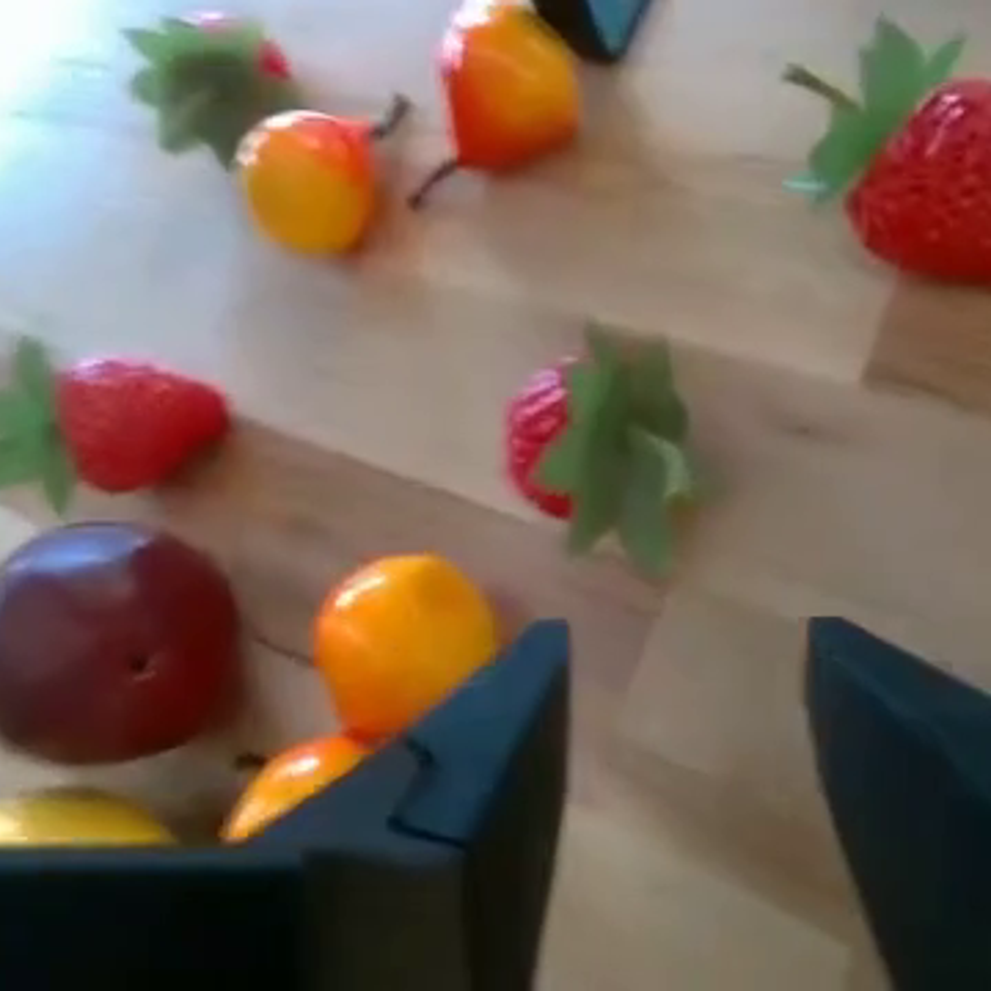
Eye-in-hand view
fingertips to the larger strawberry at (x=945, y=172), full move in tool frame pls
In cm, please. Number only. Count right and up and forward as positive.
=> 4.1, 5.4, 5.6
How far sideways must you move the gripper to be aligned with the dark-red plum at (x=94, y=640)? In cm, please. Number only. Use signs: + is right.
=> -10.2
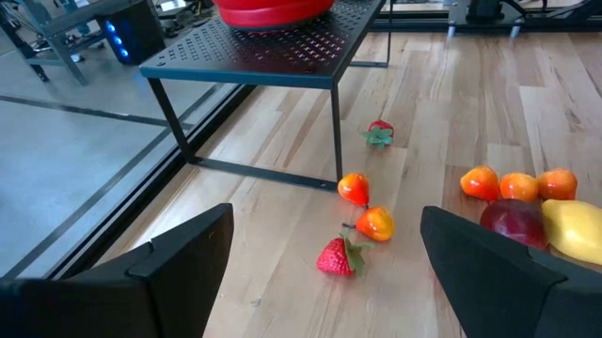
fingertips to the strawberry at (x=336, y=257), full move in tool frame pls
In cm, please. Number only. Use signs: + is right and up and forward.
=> 1.7, -9.9, 11.8
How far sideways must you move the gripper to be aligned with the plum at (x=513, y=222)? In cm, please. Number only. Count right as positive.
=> 15.5
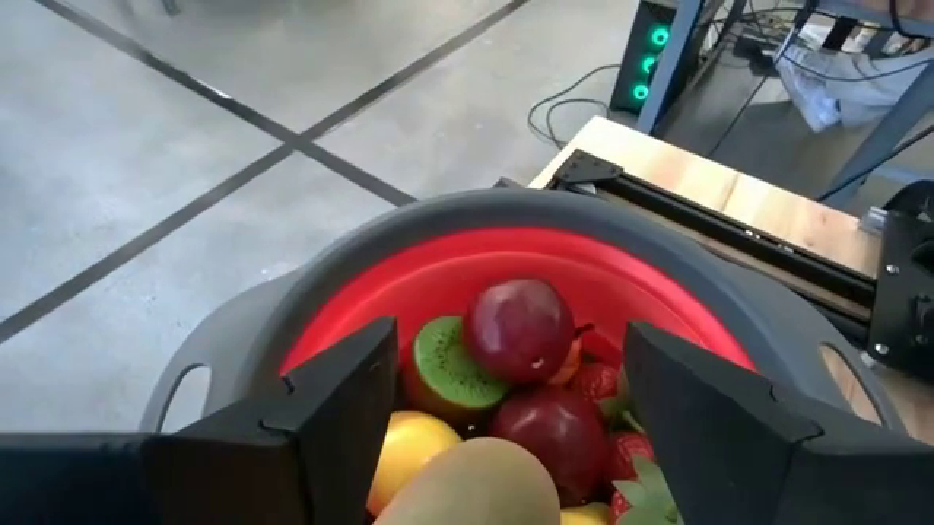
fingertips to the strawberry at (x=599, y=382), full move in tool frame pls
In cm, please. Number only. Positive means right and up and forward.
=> 4.5, -6.0, 7.6
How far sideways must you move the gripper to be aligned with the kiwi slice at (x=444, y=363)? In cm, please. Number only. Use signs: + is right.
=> -2.1
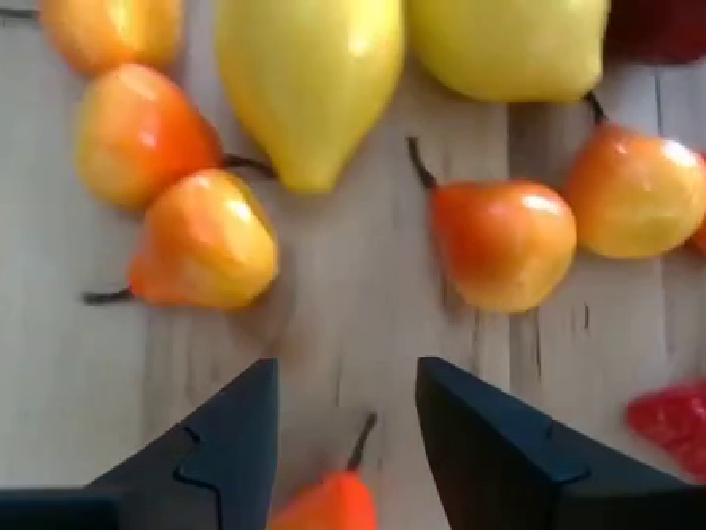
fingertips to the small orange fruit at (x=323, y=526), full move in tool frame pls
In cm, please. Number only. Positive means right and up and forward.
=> -0.7, -3.5, -0.7
